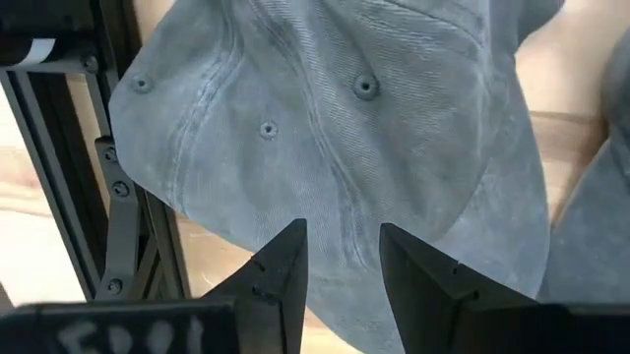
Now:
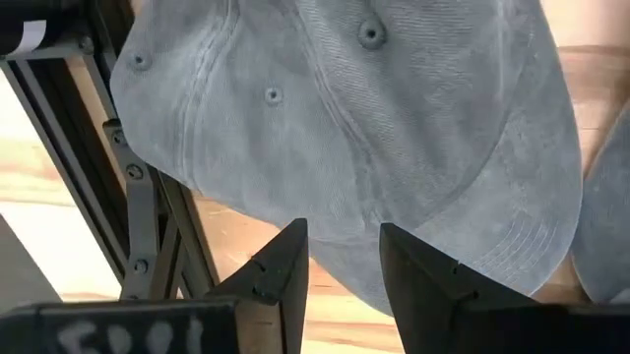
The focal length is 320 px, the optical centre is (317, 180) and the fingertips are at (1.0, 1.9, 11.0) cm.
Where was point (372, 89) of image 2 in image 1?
[362, 135]
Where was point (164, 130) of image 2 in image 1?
[159, 152]
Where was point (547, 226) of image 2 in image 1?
[517, 274]
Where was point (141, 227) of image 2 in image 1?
[119, 245]
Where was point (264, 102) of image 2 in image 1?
[259, 135]
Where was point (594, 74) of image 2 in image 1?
[560, 137]
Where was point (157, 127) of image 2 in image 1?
[151, 149]
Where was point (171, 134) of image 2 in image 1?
[165, 157]
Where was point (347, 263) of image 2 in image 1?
[325, 296]
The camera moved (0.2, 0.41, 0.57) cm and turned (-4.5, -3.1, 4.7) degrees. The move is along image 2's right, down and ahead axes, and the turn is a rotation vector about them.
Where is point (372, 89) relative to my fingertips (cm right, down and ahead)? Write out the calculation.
Match in image 1: (362, 135)
Lens distortion: small
Corrected for the turn = (362, 135) rotated by (4.5, 3.1, -4.7) degrees = (376, 104)
Parallax in y = 104 - 89 = 15 px
Pixels from centre = 104 - 180 = -76 px
Depth = (focal length * move down - pixels from centre * move ahead) / parallax = (320 * 0.41 - (-76) * 0.57) / 15 = (131.2 - (-43.32)) / 15 = 174.52 / 15 = 11.6 cm
Right of the camera = (x - centre x) * depth / focal length = (372 - 317) * 11.6 / 320 = 2.0 cm
Down from the camera = (y - centre y) * depth / focal length = (89 - 180) * 11.6 / 320 = -3.3 cm
From the fingertips = (right, down, depth) - fingertips = (2.0, -3.3, 11.6) - (1.0, 1.9, 11.0) = (1.0, -5.2, 0.6) cm
Between the fingers? no
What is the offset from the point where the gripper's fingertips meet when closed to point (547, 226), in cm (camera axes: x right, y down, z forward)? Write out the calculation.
Match in image 1: (517, 274)
Lens distortion: small
Corrected for the turn = (517, 274) rotated by (4.5, 3.1, -4.7) degrees = (544, 233)
Parallax in y = 233 - 226 = 7 px, too small to triangulate
Depth ~ 17.0 cm
Right of the camera ~ 12.4 cm
Down from the camera ~ 2.5 cm
From the fingertips = (right, down, depth) - fingertips = (12.4, 2.5, 17.0) - (1.0, 1.9, 11.0) = (11.4, 0.6, 6.0) cm
Between the fingers? no
